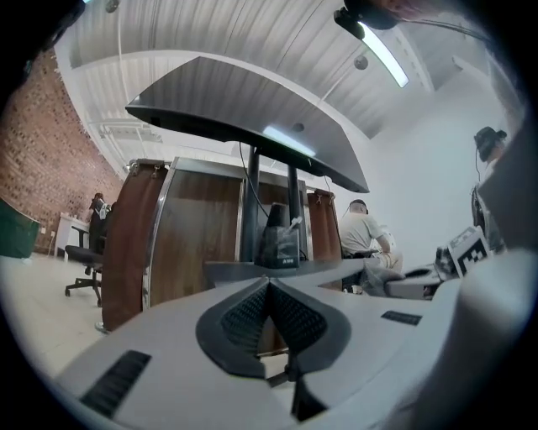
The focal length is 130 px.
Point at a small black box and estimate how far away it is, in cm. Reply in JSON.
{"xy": [278, 246], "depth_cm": 24.7}
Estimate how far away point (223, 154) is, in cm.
248.7
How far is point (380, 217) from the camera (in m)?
1.819
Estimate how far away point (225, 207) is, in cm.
56.9
